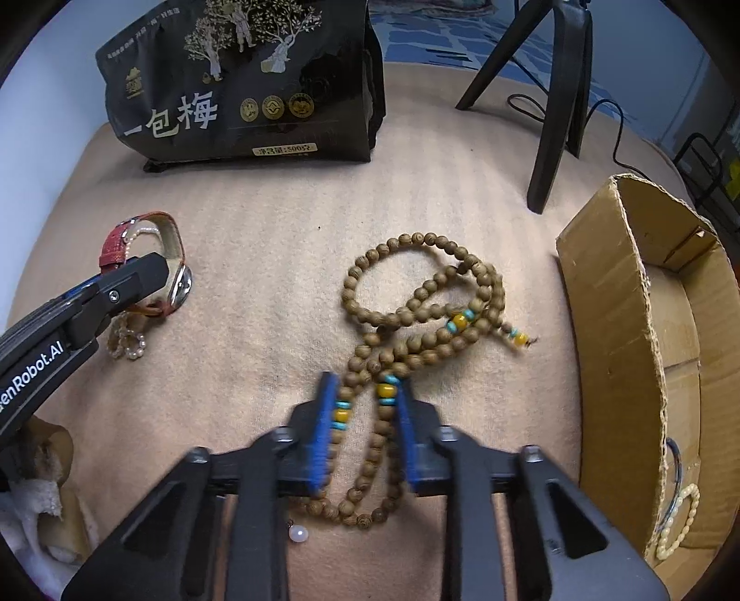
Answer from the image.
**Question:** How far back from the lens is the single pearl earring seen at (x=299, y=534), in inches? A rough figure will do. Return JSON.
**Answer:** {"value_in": 4}

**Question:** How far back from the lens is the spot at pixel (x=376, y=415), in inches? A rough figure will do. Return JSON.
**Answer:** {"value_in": 4}

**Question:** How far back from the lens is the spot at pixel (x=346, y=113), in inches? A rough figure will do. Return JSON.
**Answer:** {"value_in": 5}

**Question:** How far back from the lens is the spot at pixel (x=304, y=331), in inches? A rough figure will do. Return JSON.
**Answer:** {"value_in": 5}

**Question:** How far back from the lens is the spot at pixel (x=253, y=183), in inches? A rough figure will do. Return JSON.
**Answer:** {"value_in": 7}

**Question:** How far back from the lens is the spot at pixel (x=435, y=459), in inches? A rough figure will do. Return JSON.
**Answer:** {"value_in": 3}

